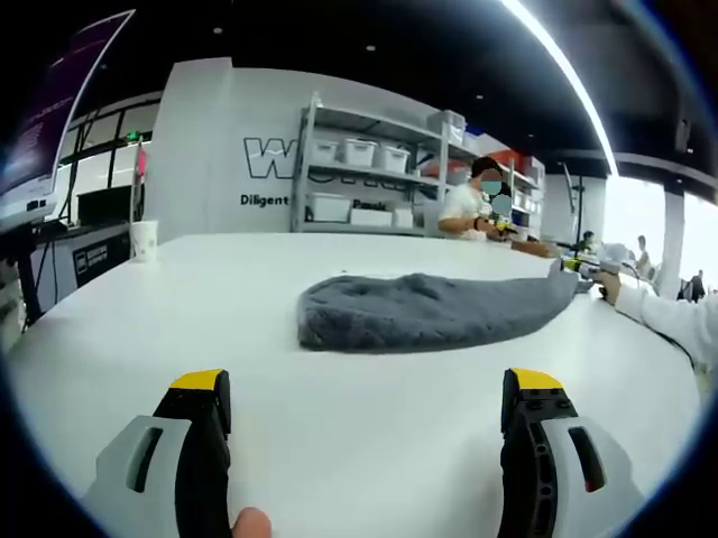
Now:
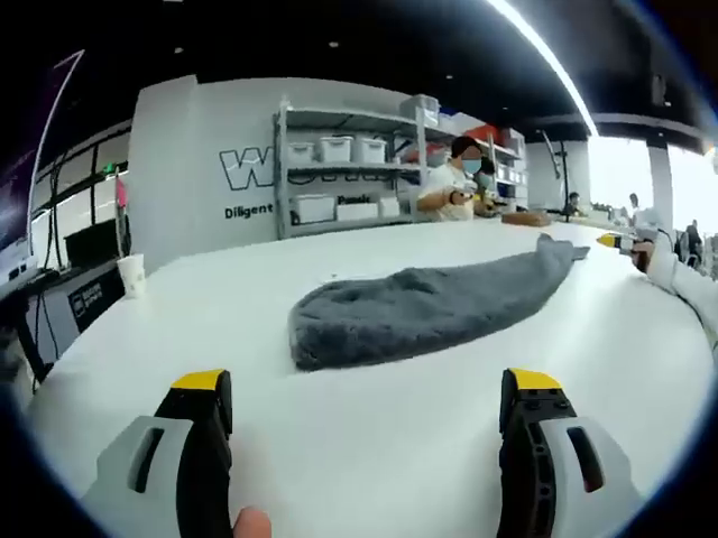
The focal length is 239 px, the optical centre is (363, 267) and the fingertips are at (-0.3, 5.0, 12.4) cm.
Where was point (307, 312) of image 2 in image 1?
[317, 298]
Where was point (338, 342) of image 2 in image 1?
[344, 326]
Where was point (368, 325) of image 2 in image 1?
[374, 316]
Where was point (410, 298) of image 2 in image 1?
[416, 300]
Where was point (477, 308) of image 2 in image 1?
[479, 318]
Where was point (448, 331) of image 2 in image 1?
[449, 333]
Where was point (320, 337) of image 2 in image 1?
[328, 319]
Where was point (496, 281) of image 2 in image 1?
[499, 298]
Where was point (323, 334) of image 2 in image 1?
[331, 317]
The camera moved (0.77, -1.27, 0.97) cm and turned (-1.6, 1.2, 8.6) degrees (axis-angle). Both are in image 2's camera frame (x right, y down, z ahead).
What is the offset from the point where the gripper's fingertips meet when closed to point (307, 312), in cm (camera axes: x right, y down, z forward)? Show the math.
In image 1: (317, 298)
Lens distortion: small
Without the rotation = (317, 298) rotated by (1.6, -1.2, -8.6) degrees = (317, 298)
Parallax in y = 298 - 312 = -14 px
Pixels from centre = 298 - 267 = 31 px
Depth = (focal length * move down - pixels from centre * move ahead) / parallax = (239 * (-1.27) - 31 * 0.97) / (-14) = (-303.53 - 30.07) / (-14) = -333.6 / (-14) = 23.8 cm
Right of the camera ≈ -5.8 cm
Down from the camera ≈ 4.6 cm
From the fingertips = (right, down, depth) - fingertips = (-5.8, 4.6, 23.8) - (-0.3, 5.0, 12.4) = (-5.5, -0.4, 11.4) cm
Would closing now pinch that exact spot? no
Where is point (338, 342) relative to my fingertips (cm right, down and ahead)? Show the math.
In image 1: (344, 326)
Lens distortion: small
Without the rotation = (344, 326) rotated by (1.6, -1.2, -8.6) degrees = (348, 322)
Parallax in y = 322 - 342 = -20 px
Pixels from centre = 322 - 267 = 55 px
Depth = (focal length * move down - pixels from centre * move ahead) / parallax = (239 * (-1.27) - 55 * 0.97) / (-20) = (-303.53 - 53.35) / (-20) = -356.88 / (-20) = 17.8 cm
Right of the camera ≈ -2.0 cm
Down from the camera ≈ 5.8 cm
From the fingertips = (right, down, depth) - fingertips = (-2.0, 5.8, 17.8) - (-0.3, 5.0, 12.4) = (-1.7, 0.8, 5.4) cm
Would closing now pinch that exact spot? no
